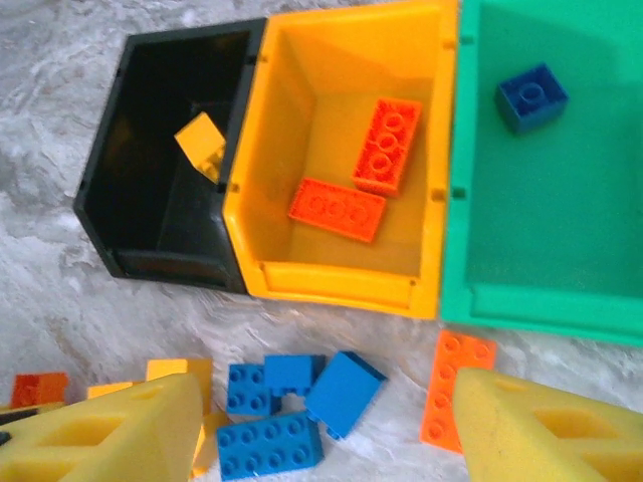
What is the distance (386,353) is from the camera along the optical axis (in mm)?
254

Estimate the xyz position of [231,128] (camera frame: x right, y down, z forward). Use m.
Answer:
(-0.056, -0.070, 0.241)

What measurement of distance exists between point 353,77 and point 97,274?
273 millimetres

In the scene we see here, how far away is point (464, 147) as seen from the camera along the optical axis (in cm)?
19.2

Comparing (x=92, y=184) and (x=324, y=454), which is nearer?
(x=324, y=454)

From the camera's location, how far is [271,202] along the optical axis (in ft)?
0.845

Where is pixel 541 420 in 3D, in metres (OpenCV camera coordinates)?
(0.039, 0.032, 0.069)

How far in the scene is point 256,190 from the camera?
23.9cm

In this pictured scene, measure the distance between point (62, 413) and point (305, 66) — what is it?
0.267 metres

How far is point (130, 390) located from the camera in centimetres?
8.1

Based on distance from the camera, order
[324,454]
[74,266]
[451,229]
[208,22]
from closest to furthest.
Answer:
[451,229] → [324,454] → [74,266] → [208,22]

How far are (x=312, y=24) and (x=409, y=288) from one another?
174mm

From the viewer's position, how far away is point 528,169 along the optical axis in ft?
0.837

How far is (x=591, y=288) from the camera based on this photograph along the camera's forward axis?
22.7 centimetres

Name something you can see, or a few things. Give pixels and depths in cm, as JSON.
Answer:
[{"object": "bins", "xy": [342, 283], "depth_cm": 23.2}]

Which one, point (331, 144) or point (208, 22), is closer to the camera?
point (331, 144)

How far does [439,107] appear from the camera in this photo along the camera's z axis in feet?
0.670

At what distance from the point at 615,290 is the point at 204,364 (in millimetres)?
265
